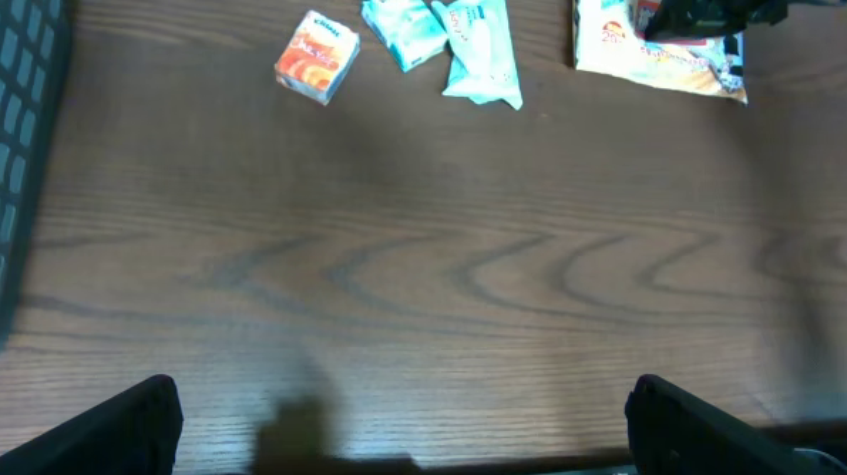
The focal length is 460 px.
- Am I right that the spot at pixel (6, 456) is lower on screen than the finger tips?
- Yes.
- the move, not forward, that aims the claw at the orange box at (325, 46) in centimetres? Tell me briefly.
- Roughly 6.7 centimeters to the left and 4.6 centimeters up.
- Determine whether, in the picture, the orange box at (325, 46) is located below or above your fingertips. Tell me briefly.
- In the picture, the orange box at (325, 46) is above the fingertips.
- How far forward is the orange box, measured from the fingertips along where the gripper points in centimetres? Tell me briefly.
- Close to 38.5 centimeters.
